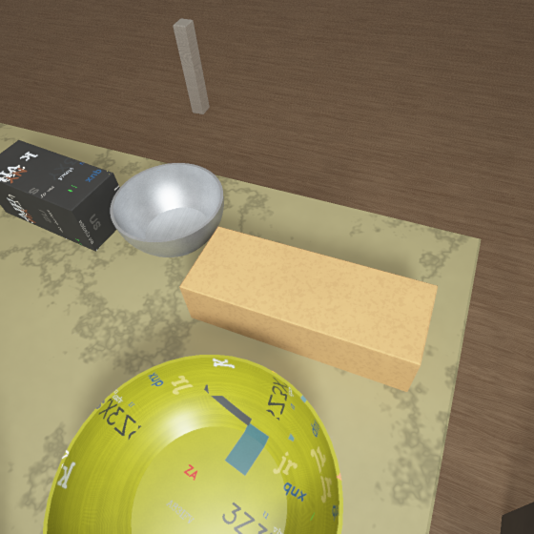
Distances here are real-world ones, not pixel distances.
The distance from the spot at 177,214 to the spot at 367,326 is 212 mm.
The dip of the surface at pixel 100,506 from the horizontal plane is 46 degrees.
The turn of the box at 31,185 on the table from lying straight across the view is 28 degrees.
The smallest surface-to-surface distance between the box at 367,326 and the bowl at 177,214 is 9 mm.
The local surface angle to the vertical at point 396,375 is 0 degrees.
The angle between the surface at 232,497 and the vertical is 90 degrees.
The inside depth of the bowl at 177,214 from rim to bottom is 38 mm.
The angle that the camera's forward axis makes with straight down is 38 degrees.
